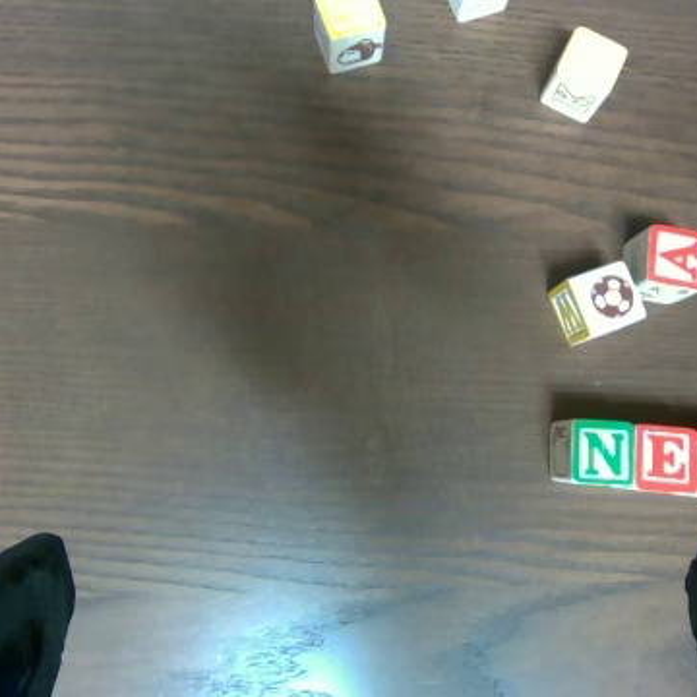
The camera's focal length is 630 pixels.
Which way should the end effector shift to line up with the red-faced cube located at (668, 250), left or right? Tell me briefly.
Relative to the end effector, the red-faced cube located at (668, 250) falls on the right.

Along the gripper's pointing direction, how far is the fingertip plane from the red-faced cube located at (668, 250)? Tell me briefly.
The approach-axis offset between the TCP and the red-faced cube located at (668, 250) is 22.5 centimetres.

